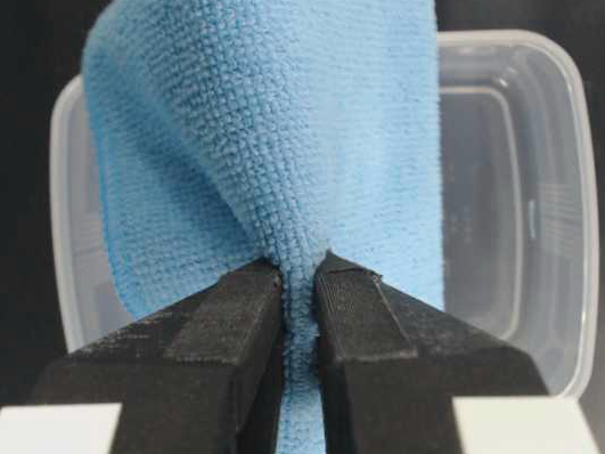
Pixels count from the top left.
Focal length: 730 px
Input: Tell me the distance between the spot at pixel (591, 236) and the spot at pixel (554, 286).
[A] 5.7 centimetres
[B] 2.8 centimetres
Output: B
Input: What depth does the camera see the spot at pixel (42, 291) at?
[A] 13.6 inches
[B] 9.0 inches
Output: A
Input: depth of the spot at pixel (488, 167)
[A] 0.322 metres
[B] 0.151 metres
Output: A
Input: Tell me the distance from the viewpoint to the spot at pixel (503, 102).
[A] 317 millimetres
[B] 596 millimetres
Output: A
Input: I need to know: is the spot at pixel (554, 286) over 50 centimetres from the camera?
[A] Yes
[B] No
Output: B
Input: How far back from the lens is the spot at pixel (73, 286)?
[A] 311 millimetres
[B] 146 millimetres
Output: A
